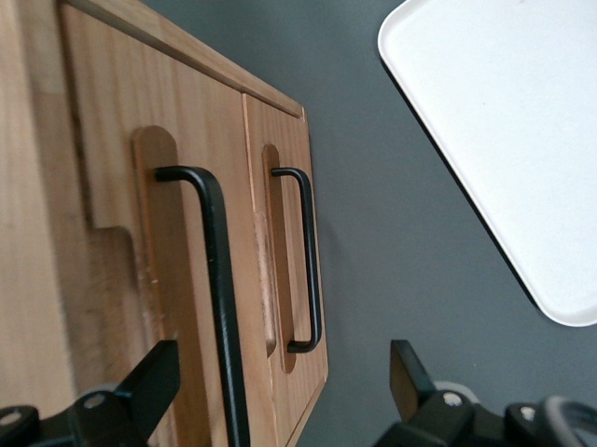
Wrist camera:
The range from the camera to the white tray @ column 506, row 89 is 36.8 cm.
